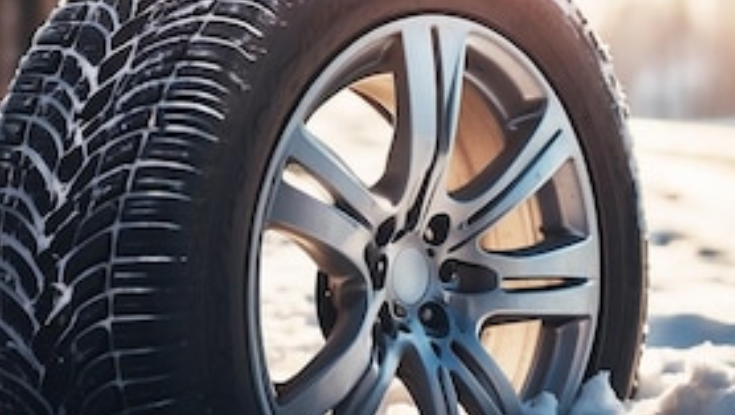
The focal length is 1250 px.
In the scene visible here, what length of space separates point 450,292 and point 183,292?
0.75 metres

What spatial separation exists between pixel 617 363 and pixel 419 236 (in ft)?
2.37

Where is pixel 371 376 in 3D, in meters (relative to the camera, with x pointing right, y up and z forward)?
(0.01, -0.33, 2.49)

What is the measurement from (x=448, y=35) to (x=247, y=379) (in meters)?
0.91

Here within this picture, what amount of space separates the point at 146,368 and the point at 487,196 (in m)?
0.94

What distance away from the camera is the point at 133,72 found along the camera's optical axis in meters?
2.29

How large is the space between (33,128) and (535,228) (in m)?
1.33

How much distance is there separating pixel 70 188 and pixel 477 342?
94 cm

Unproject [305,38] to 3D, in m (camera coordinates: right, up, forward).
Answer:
(-0.12, 0.32, 2.37)

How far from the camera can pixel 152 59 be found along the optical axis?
229 cm

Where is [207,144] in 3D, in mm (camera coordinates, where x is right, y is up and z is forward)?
(-276, 110, 2208)

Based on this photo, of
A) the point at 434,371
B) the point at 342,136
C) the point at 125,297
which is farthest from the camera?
the point at 342,136

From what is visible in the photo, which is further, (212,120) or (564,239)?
(564,239)

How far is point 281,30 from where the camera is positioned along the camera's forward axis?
233cm

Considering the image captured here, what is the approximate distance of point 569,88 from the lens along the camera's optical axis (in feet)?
9.81

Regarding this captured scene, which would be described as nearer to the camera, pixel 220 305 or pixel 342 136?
pixel 220 305

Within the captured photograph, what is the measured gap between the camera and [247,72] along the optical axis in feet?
7.46

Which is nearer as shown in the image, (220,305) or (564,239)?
(220,305)

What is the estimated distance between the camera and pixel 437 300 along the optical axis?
267 centimetres

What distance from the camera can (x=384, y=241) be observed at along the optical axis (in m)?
2.55

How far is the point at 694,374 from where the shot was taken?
2.93 meters

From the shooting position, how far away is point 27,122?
2359mm

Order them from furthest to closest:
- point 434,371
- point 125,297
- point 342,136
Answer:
point 342,136 → point 434,371 → point 125,297
